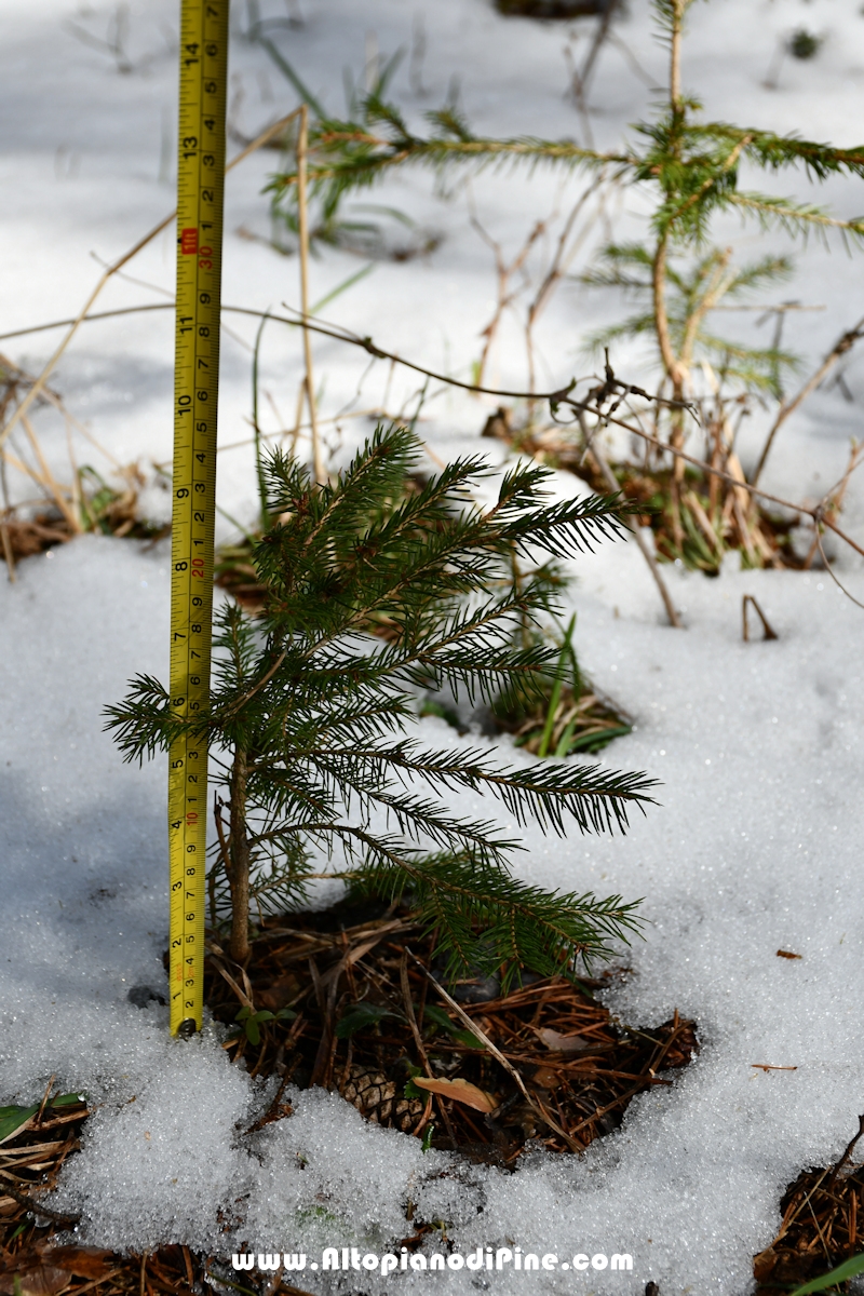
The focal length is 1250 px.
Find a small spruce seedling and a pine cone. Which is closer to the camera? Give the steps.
Small spruce seedling: pixel (368, 691), depth ≈ 46.6 cm
Pine cone: pixel (381, 1099), depth ≈ 51.2 cm
Comparison: 46.6 < 51.2
Answer: small spruce seedling
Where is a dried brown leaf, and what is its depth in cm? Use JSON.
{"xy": [457, 1093], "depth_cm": 51.1}
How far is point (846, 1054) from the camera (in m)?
0.522
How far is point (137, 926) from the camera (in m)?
0.563
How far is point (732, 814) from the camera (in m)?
0.628
